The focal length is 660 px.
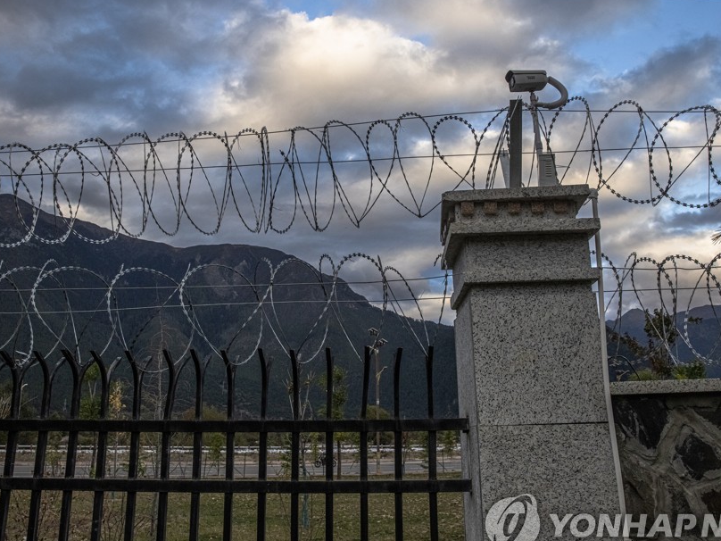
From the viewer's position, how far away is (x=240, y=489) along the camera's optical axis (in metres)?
3.54

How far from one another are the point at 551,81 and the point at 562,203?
2.54ft

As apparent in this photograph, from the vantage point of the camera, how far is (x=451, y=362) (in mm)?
28503

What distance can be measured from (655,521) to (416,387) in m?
40.2

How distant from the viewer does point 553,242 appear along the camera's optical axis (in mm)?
3520

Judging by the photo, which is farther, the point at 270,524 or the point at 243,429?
the point at 270,524

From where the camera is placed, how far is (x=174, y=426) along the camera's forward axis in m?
3.59

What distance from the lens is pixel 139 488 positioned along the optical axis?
3499 mm

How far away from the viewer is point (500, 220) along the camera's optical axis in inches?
137

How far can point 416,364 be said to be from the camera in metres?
44.8

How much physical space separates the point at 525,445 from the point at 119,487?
2147mm

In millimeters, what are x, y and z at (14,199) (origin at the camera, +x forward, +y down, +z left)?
(5100, -555, 2705)

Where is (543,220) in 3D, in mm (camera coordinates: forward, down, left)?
(3483, -262, -970)

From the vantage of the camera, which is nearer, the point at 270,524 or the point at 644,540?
the point at 644,540

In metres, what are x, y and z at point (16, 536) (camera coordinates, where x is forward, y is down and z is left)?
(6.77, 2.76, 3.56)

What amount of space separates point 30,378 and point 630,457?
3656cm

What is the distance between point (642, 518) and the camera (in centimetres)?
342

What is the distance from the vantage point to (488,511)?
3.27 m

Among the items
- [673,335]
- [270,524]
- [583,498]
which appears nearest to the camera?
[583,498]

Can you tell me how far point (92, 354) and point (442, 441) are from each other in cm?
3908

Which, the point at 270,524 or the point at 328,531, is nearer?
the point at 328,531

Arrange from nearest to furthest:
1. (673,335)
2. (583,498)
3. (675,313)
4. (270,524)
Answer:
(583,498) < (675,313) < (673,335) < (270,524)

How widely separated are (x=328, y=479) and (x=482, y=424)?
2.75 feet
